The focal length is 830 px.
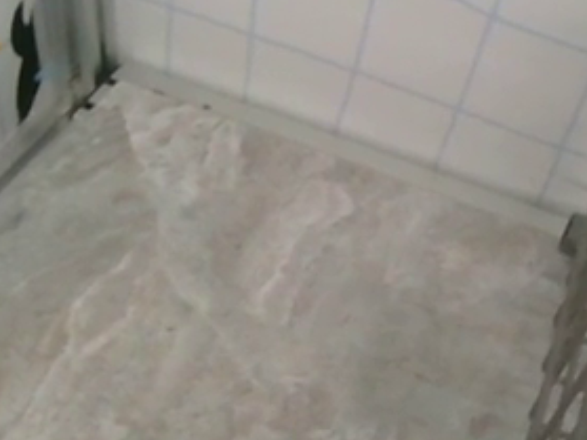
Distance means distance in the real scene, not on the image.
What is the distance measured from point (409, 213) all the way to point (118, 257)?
0.18m

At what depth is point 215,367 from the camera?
42.8 centimetres

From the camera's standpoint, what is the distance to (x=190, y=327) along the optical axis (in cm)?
44.3

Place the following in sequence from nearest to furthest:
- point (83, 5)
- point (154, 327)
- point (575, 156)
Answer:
point (154, 327)
point (575, 156)
point (83, 5)

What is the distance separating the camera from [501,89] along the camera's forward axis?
509 millimetres

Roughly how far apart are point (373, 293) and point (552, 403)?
0.12 m

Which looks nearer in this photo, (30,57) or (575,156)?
(575,156)

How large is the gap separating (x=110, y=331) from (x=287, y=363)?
9.3cm

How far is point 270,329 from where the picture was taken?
446 mm

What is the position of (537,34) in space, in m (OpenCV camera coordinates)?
(0.144, -0.109, 0.474)

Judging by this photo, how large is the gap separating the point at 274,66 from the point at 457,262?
188mm

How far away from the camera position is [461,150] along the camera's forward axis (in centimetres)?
55.3

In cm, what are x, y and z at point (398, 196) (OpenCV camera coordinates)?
(6.8, -1.5, 52.3)

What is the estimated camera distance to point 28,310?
0.44 m

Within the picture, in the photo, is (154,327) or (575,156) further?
(575,156)

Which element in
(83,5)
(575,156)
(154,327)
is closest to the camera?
(154,327)

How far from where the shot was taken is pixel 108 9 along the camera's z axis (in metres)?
0.58

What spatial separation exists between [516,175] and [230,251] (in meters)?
0.20

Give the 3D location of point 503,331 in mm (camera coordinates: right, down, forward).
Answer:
(120, 63, 458)

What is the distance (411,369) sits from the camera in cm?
43.6

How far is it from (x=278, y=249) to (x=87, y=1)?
22.0 cm

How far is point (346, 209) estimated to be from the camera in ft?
1.67

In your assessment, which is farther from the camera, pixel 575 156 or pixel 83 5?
pixel 83 5
